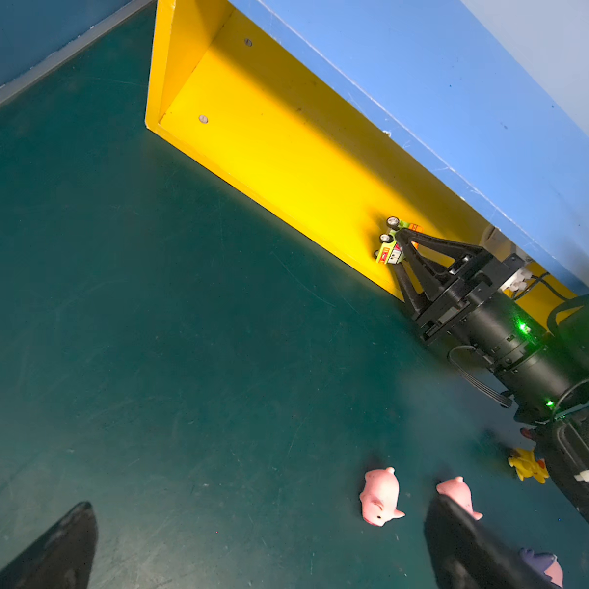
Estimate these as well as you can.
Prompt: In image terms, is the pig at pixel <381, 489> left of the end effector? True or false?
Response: false

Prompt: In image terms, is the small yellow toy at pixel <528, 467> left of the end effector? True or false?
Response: false

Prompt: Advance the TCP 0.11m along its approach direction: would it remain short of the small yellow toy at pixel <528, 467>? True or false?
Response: true

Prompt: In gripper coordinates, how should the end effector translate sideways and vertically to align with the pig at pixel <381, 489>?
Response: right by 110mm, then down by 173mm

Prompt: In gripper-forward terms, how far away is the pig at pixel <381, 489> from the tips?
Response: ~138mm

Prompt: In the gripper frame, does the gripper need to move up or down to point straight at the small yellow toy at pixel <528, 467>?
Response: down

